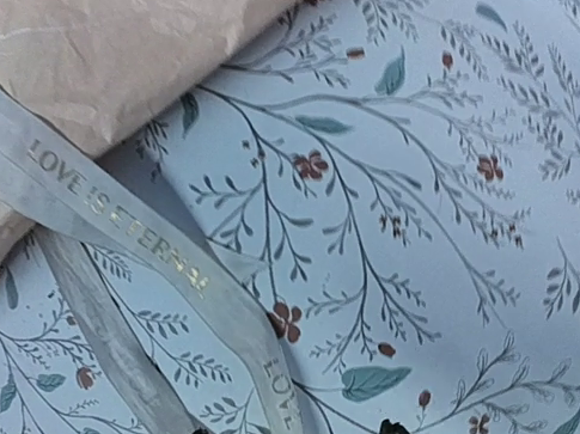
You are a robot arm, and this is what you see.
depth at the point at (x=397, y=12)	8.2 in.
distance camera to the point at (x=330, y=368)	7.0 in.
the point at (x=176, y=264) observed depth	7.6 in.
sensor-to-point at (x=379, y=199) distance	7.5 in.
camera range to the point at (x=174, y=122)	8.3 in.
